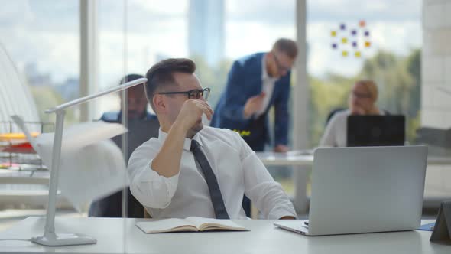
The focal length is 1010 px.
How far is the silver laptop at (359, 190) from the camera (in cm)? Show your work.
Edges: (274, 222), (421, 220)
Physical span ≈ 37.9 cm
Span in pixels = √((421 - 274)² + (222 - 220)²) = 147 px
Distance from the camera = focal length · physical span / span in pixels = 1010 · 37.9 / 147 = 260.4 cm
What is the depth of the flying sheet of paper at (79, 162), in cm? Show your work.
Edges: (18, 127), (125, 127)
Physical span ≈ 25.8 cm
Span in pixels = 125 - 18 = 107 px
Distance from the camera = focal length · physical span / span in pixels = 1010 · 25.8 / 107 = 243.5 cm
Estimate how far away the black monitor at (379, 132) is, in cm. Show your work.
Edges: (346, 130), (405, 130)
Physical span ≈ 30.7 cm
Span in pixels = 405 - 346 = 59 px
Distance from the camera = focal length · physical span / span in pixels = 1010 · 30.7 / 59 = 525.5 cm
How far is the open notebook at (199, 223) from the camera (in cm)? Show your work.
Edges: (135, 225), (236, 223)
Physical span ≈ 26.2 cm
Span in pixels = √((236 - 135)² + (225 - 223)²) = 101 px
Distance from the camera = focal length · physical span / span in pixels = 1010 · 26.2 / 101 = 262.0 cm
